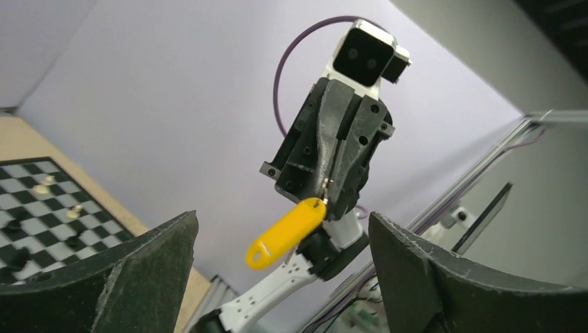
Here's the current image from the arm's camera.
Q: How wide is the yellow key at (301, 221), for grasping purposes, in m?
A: 0.014 metres
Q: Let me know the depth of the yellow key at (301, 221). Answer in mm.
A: 154 millimetres
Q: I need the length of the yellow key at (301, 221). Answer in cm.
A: 5.0 centimetres
